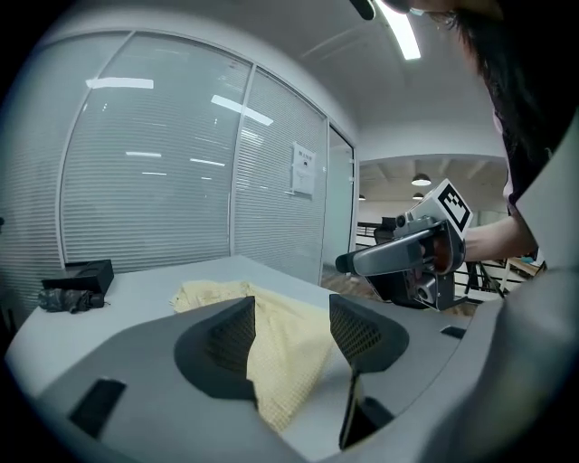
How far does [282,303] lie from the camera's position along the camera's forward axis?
0.376m

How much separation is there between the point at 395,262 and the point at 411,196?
507.4 centimetres

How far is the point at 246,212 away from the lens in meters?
0.936

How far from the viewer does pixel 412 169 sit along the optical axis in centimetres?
303.6

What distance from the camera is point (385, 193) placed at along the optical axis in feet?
12.790

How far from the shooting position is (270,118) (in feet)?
3.094

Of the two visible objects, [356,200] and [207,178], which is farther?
[356,200]

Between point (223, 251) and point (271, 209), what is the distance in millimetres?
490

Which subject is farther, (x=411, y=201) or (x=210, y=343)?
(x=411, y=201)

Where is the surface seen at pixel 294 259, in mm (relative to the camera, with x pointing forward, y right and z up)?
(1316, 45, -283)

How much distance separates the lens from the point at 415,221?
5.79 inches

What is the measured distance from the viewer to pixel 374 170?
3.849 meters

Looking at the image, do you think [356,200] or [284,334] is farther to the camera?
[356,200]

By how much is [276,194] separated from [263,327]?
975 mm

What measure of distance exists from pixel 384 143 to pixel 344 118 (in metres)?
0.823

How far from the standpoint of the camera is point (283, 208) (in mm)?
1160

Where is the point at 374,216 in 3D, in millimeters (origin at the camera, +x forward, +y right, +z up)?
(4140, 2812, 486)

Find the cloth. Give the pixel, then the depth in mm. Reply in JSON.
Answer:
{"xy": [281, 348], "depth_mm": 212}
